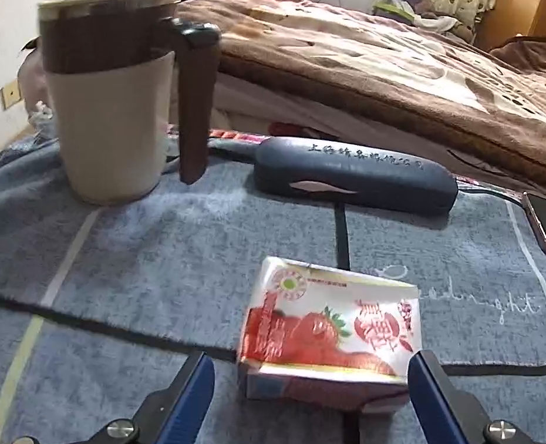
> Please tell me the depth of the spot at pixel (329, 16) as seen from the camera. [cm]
134.8cm
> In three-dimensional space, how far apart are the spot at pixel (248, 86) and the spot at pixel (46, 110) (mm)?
328mm
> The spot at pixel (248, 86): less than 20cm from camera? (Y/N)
N
